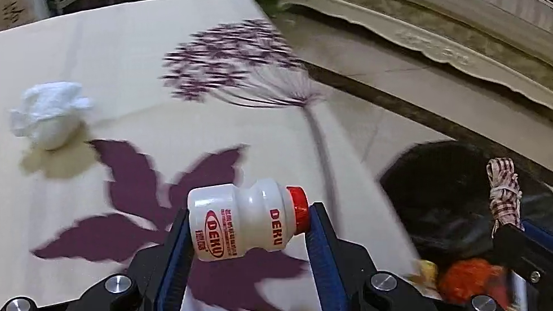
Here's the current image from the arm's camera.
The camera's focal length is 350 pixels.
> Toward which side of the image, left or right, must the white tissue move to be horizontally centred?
right
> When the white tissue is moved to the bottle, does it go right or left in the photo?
right
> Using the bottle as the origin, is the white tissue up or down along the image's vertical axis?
up
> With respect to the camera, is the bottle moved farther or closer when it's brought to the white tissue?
farther
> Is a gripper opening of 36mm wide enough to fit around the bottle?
yes
